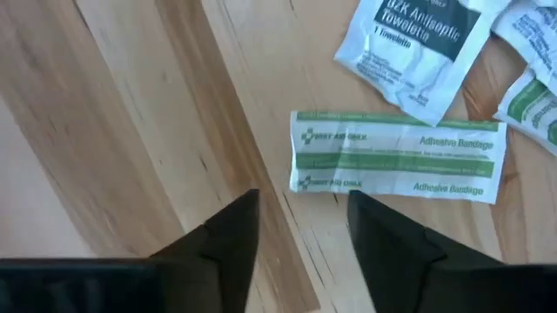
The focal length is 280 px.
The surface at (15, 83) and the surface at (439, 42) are 16.8 cm apart.
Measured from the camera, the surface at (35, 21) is 10.7 cm away.
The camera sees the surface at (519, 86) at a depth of 11.4 cm.
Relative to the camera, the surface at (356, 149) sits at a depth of 11.8 cm.
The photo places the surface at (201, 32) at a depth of 11.0 cm.
